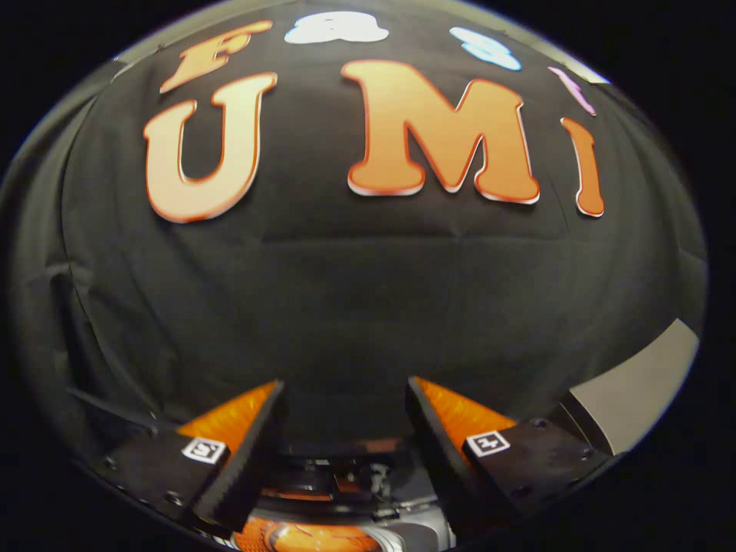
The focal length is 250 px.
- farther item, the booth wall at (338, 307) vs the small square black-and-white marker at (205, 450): the booth wall
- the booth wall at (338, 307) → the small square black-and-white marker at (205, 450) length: 34.9 cm
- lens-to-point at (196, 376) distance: 46.5 cm
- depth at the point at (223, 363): 44.0 cm
